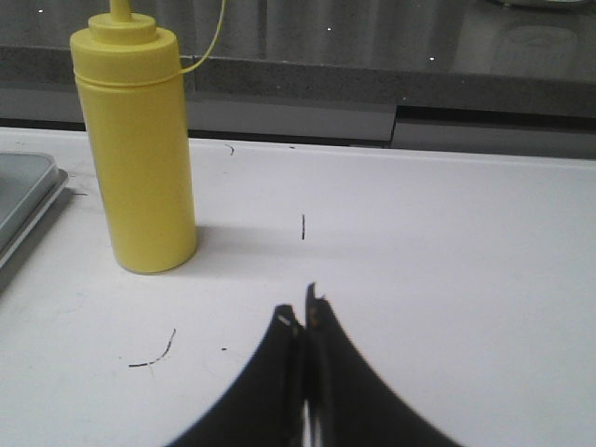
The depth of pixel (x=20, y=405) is 25.2 cm.
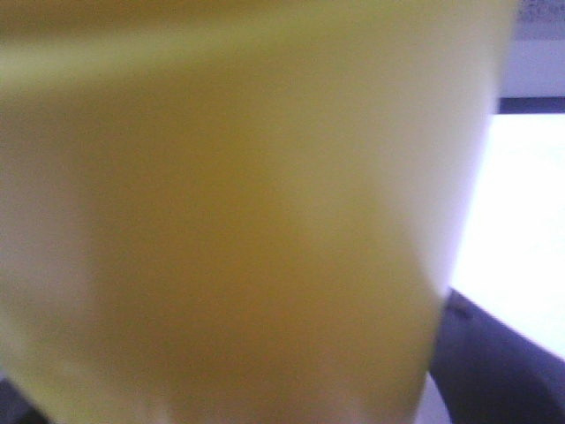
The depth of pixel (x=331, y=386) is 13.6 cm.
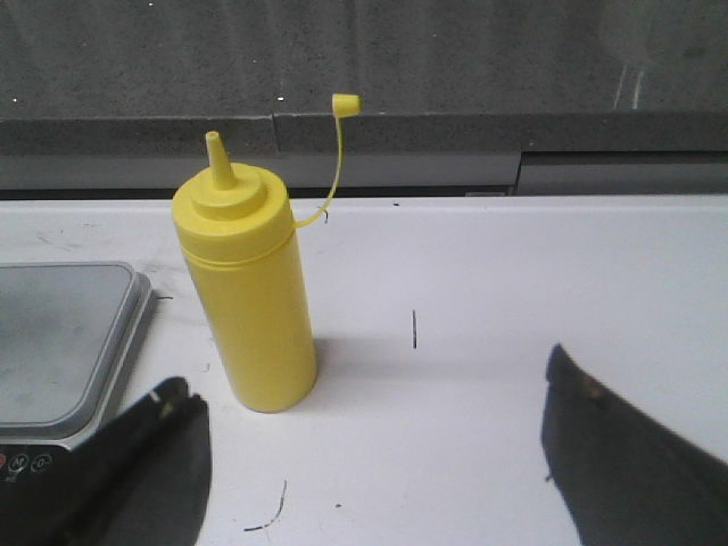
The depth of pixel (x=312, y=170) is 55.1 cm.
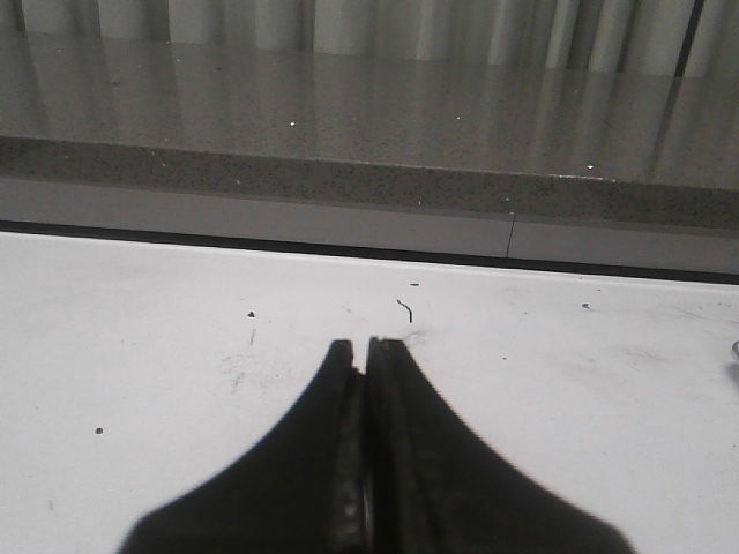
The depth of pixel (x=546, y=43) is 107.3 cm.
